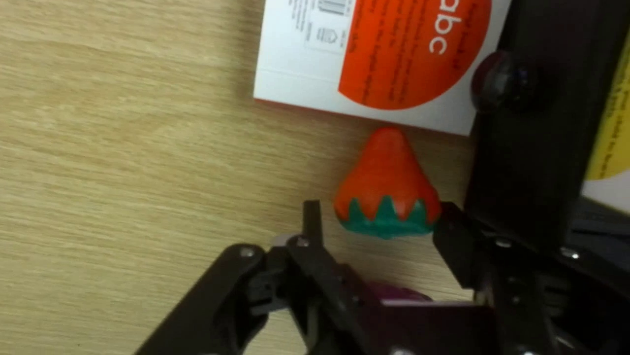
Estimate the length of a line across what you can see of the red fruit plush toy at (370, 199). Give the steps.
Actual size ≈ 4.2 cm
Edges: (337, 218), (422, 170)
Size in the image = √((422 − 337)² + (218 − 170)²) = 98 px
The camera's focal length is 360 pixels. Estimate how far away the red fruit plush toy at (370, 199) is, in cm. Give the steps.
Depth = focal length × actual size ÷ size in the image = 360 × 4.2 ÷ 98 = 15.4 cm
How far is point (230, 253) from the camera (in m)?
0.11
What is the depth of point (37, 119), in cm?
16.3
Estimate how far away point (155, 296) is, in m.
0.18
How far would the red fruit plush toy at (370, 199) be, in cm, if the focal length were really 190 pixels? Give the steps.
Depth = focal length × actual size ÷ size in the image = 190 × 4.2 ÷ 98 = 8.1 cm
